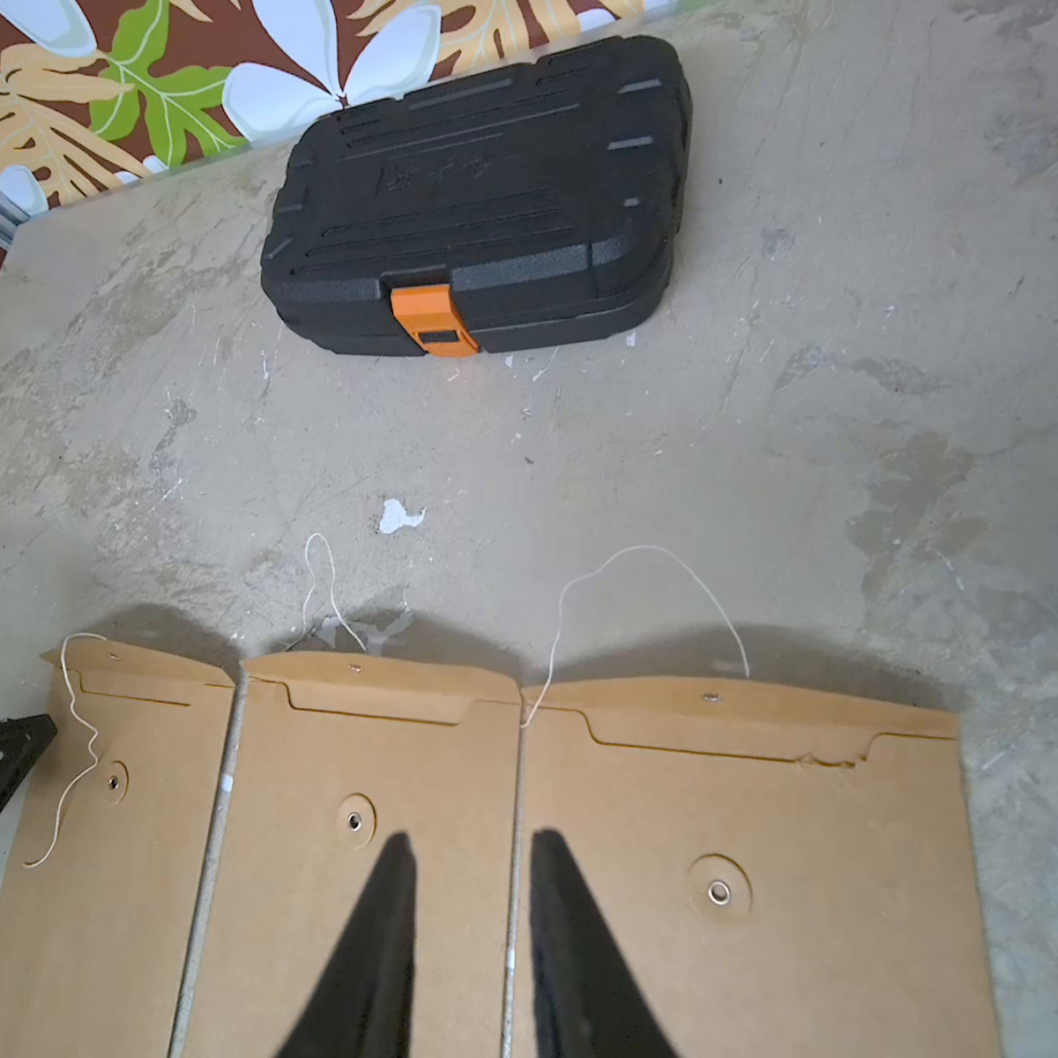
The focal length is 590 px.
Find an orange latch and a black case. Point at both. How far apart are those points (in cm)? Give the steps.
Orange latch: pixel (427, 314), depth ≈ 33.4 cm
Black case: pixel (502, 185), depth ≈ 31.4 cm
Gap in the image plane ≈ 7.0 cm
Depth gap = 33.4 - 31.4 = 2.0 cm
Total distance = sqrt(gap in the image plane^2 + depth gap^2) = sqrt(7.0^2 + 2.0^2) = 7.3 cm
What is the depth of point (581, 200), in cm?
29.1
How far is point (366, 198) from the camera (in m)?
0.355
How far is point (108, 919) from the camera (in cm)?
35.4
